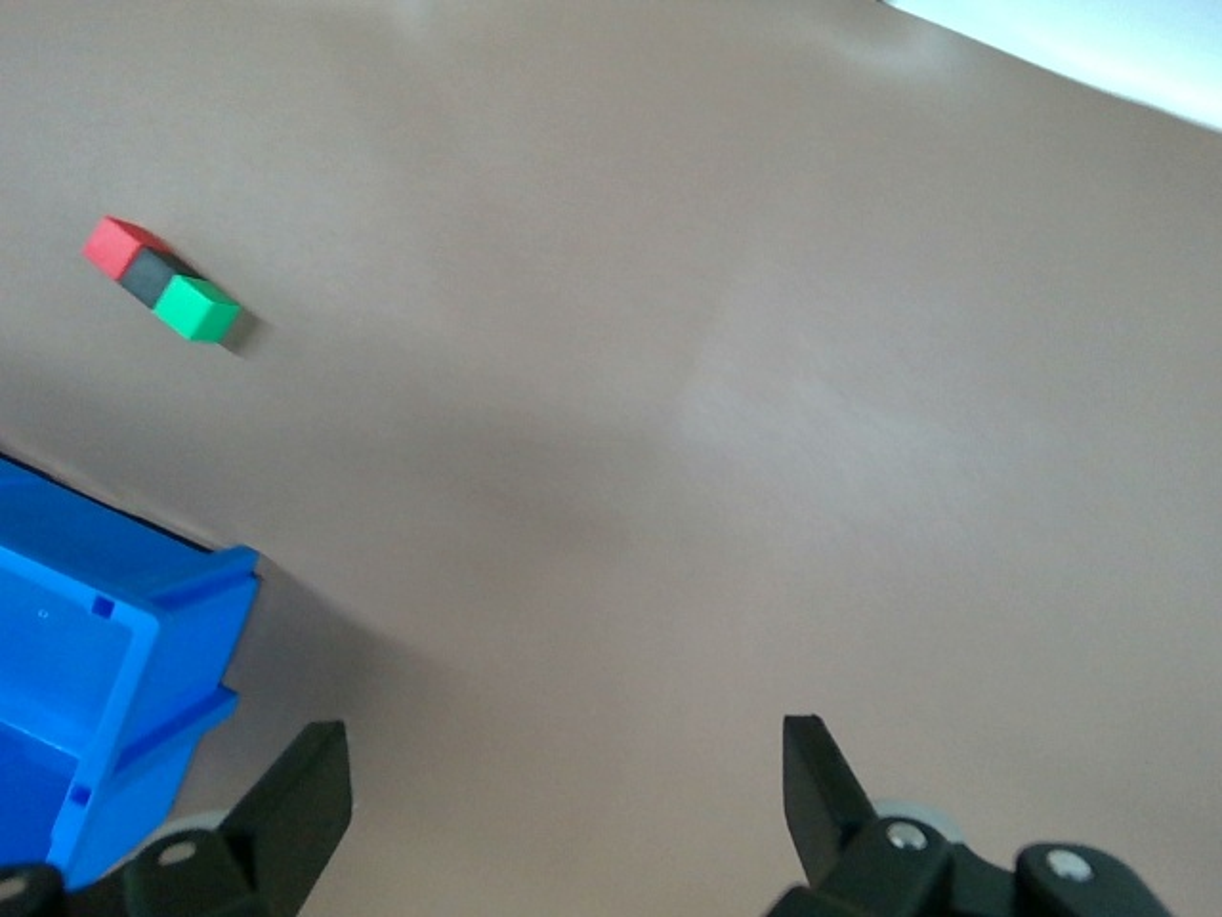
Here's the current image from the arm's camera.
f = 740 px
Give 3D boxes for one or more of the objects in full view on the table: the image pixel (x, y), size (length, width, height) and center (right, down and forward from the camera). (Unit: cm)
1. green cube: [195, 308]; [4.0, 3.9, 4.1]; [-30.9, -11.2, 55.7] cm
2. red cube: [113, 245]; [3.9, 3.8, 4.0]; [-36.4, -15.8, 56.1] cm

